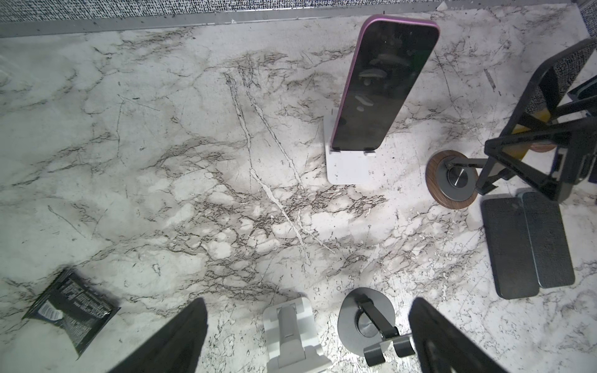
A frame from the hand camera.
Is the separation between point (278, 122) and the camera under 40 cm? (yes/no)
Answer:
yes
Could you estimate how much farther the round stand at (452, 181) is from the camera than the black packet at (71, 310), in cm?
Answer:
10.0
Figure out whether point (126, 335) or point (476, 252) is nearer the camera.
Answer:
point (126, 335)
Depth estimate for point (331, 180), please. Measure in cm.
Answer:
31.7
Quick one: depth of point (428, 205), in cm?
Answer:
33.8
